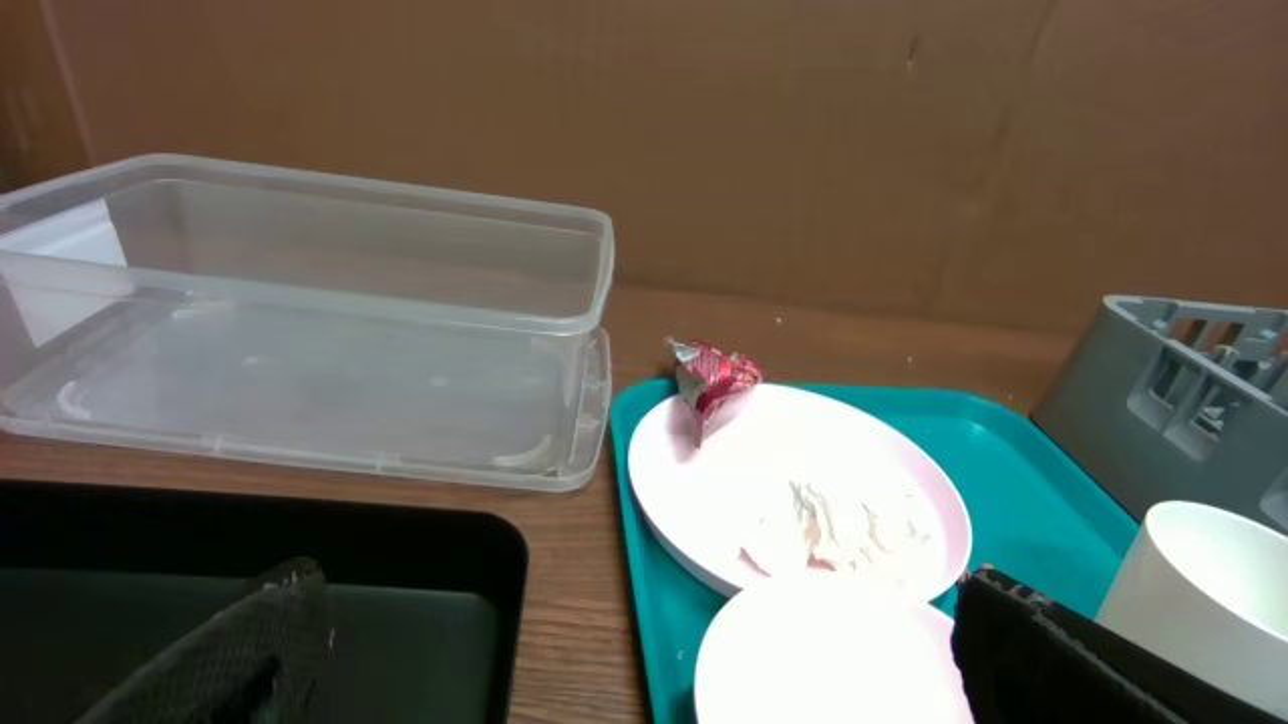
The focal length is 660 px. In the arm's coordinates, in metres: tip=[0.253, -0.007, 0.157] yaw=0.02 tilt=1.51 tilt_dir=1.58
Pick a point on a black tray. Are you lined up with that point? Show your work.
Black tray: pixel (127, 560)
Where the gripper would land if lowered straight down: below the picture
Gap right in the picture ≈ -0.193 m
Gap up in the picture ≈ 0.127 m
Picture right, in the arm's axes = (cos(yaw), sin(yaw)) = (cos(0.02), sin(0.02)) = (1.000, 0.020)
Picture up, in the arm's axes = (-sin(yaw), cos(yaw)) = (-0.020, 1.000)
Move = gap right × picture right + gap up × picture up = -0.193 × (1.000, 0.020) + 0.127 × (-0.020, 1.000) = (-0.196, 0.123) m
Goal = tip + move = (0.253, -0.007) + (-0.196, 0.123) = (0.057, 0.116) m
Distance to move = √((-0.196)² + 0.123²) = 0.231 m
Lined up (within 0.02 m)? 0.231 ≥ 0.02, so no
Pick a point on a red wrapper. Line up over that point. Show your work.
Red wrapper: pixel (717, 375)
Where the gripper would land if lowered straight down: below the picture
Gap right in the picture ≈ 0.064 m
Gap up in the picture ≈ 0.289 m
Picture right, in the arm's axes = (cos(yaw), sin(yaw)) = (cos(0.02), sin(0.02)) = (1.000, 0.020)
Picture up, in the arm's axes = (-sin(yaw), cos(yaw)) = (-0.020, 1.000)
Move = gap right × picture right + gap up × picture up = 0.064 × (1.000, 0.020) + 0.289 × (-0.020, 1.000) = (0.058, 0.290) m
Goal = tip + move = (0.253, -0.007) + (0.058, 0.290) = (0.311, 0.283) m
Distance to move = √(0.058² + 0.290²) = 0.296 m
Lined up before the move (within 0.02 m)? 0.296 ≥ 0.02, so no
